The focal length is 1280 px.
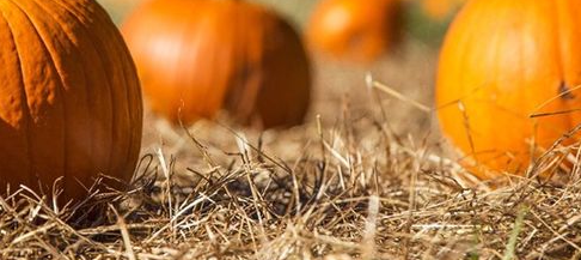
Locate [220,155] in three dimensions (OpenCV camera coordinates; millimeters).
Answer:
(-250, 89, 4584)

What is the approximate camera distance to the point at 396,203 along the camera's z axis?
3.33 meters

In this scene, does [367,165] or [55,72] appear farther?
[367,165]

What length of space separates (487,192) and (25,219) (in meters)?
1.20

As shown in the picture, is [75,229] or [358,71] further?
[358,71]

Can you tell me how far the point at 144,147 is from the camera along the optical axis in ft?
15.0

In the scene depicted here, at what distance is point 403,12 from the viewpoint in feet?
26.5

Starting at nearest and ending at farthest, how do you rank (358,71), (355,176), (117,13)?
(355,176)
(358,71)
(117,13)

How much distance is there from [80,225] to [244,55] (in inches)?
86.5

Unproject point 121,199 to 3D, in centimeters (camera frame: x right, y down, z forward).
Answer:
(-43, 18, 327)

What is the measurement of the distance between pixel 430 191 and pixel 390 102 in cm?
249

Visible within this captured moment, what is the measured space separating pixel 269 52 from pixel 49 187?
2298mm

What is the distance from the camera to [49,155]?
3.15 metres

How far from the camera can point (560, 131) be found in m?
3.81

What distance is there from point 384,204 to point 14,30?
1.08 m

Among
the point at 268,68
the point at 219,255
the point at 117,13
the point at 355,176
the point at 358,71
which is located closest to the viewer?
the point at 219,255

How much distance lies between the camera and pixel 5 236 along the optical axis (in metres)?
2.94

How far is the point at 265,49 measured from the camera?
5.37m

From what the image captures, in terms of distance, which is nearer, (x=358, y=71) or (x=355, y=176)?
(x=355, y=176)

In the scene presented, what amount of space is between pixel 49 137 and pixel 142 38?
2.36m

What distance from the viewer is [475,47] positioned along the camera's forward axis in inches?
154

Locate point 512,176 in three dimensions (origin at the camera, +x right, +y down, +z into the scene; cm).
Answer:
(60, 12, 352)

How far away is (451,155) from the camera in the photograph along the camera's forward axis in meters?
4.12
